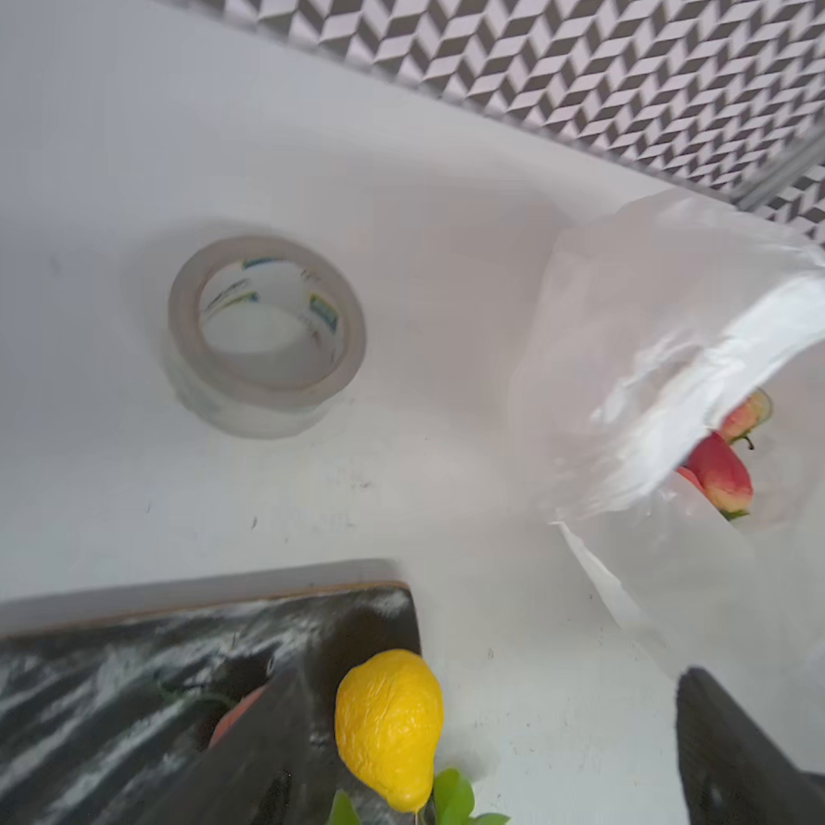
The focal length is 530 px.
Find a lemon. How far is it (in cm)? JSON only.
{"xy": [389, 710], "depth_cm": 24.9}
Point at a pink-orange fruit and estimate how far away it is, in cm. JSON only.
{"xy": [718, 468], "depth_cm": 43.6}
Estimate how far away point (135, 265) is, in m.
0.317
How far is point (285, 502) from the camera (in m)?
0.314
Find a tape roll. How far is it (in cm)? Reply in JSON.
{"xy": [267, 325], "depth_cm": 34.2}
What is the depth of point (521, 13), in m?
0.464
